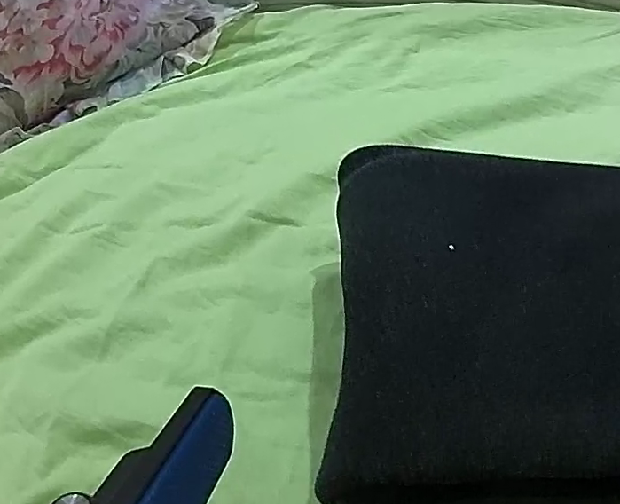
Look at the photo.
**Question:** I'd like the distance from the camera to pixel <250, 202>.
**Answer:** 334 millimetres

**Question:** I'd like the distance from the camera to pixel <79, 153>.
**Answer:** 430 millimetres

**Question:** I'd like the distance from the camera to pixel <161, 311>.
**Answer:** 273 millimetres

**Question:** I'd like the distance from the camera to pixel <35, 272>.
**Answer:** 313 millimetres

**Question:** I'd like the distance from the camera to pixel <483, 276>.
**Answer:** 188 millimetres

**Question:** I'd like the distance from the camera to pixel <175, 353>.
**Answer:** 249 millimetres

